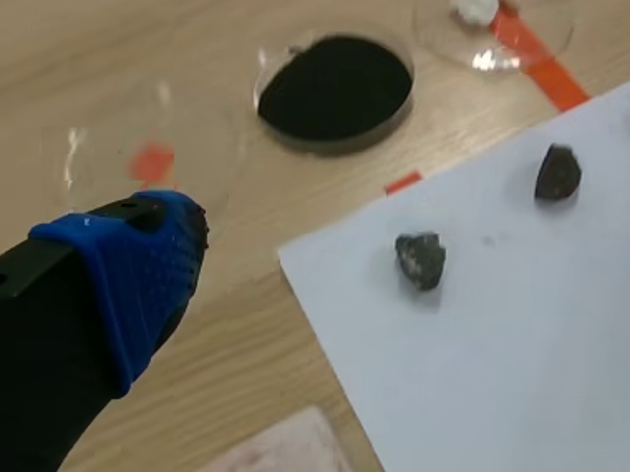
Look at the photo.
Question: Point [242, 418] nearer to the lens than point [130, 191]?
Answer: Yes.

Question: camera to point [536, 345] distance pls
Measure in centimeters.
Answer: 26.9 centimetres.

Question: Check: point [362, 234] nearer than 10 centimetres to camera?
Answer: No.

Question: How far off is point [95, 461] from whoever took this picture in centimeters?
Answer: 27.4 centimetres.

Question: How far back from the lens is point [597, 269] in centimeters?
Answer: 28.1 centimetres.

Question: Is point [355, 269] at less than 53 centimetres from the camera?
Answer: Yes.

